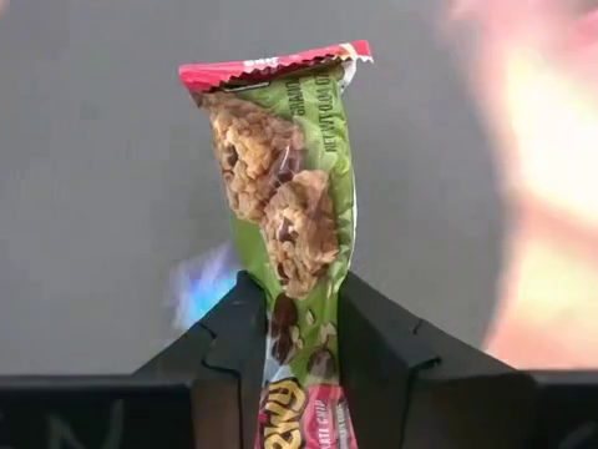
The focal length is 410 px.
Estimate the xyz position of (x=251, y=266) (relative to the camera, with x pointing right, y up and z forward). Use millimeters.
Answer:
(-11, -9, 92)

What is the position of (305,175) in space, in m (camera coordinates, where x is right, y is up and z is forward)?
(0.001, 0.011, 0.087)

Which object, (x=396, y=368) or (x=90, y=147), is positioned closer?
(x=396, y=368)

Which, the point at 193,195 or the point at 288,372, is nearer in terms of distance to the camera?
the point at 288,372

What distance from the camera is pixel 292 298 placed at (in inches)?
3.47

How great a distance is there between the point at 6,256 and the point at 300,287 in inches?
9.29

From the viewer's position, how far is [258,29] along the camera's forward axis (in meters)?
0.238

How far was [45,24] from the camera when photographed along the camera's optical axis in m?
0.240

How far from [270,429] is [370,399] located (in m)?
0.025

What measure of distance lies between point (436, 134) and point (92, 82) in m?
0.208

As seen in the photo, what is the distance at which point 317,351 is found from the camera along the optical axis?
0.090m

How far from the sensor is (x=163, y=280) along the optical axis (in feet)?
0.774

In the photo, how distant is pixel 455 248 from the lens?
0.771 feet

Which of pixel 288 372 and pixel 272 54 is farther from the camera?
pixel 272 54

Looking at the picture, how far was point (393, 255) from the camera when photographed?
0.771 feet

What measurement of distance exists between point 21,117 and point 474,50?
275 mm

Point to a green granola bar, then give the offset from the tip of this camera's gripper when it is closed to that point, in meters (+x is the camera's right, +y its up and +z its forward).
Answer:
[288,201], offset (-0.004, 0.023, -0.022)

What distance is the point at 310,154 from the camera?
87 mm
